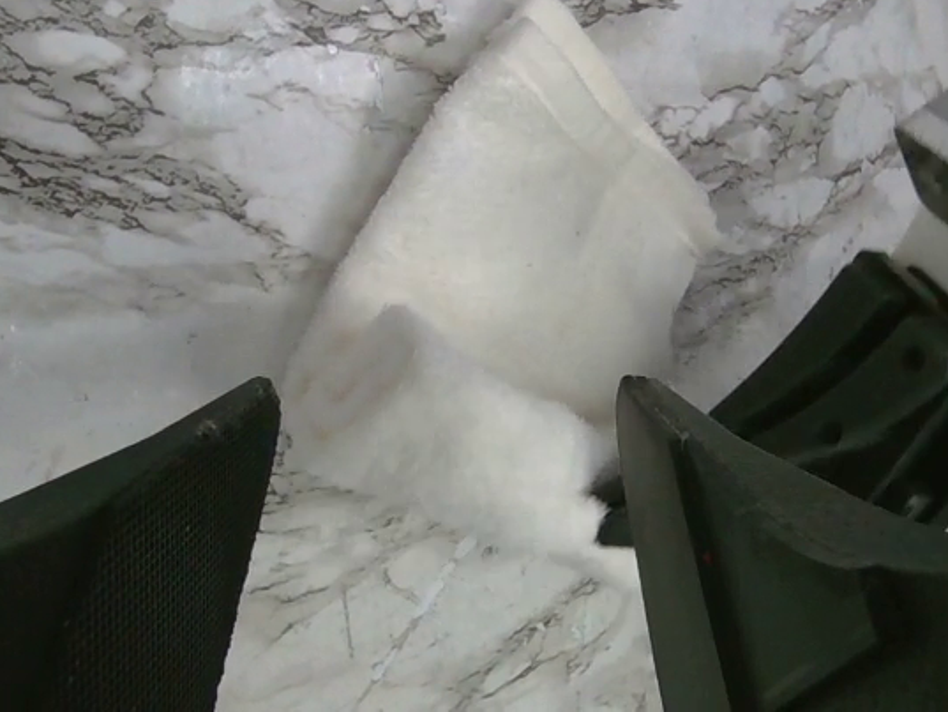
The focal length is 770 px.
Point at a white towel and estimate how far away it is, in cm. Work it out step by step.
Location: (516, 271)
Opposite edges: (446, 524), (593, 46)
Apparent size = √((593 − 446)² + (524 − 46)²) = 500 px
Real size ≈ 17.7 cm
Depth = focal length × real size / apparent size = 770 × 17.7 / 500 = 27.3 cm
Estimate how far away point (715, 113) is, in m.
0.357
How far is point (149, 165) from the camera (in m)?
0.214
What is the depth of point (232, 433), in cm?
11.9
